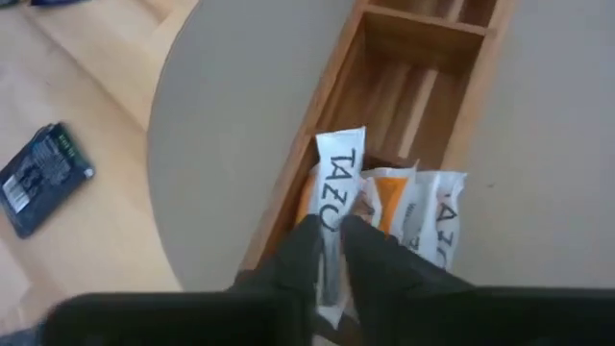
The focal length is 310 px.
For the orange-and-white tea sachet at (389, 199) versus the spot at pixel (273, 136), the deeper object is the spot at pixel (273, 136).
From the camera's viewpoint, the farther of the spot at pixel (195, 174) and the spot at pixel (271, 267) is the spot at pixel (195, 174).
Looking at the spot at pixel (375, 249) and the spot at pixel (69, 166), the camera sits closer to the spot at pixel (375, 249).
From the look of it, the spot at pixel (581, 98) is 18.6 centimetres from the camera.
Relative to the camera, the spot at pixel (59, 86) sits at a depth of 26.6 centimetres.
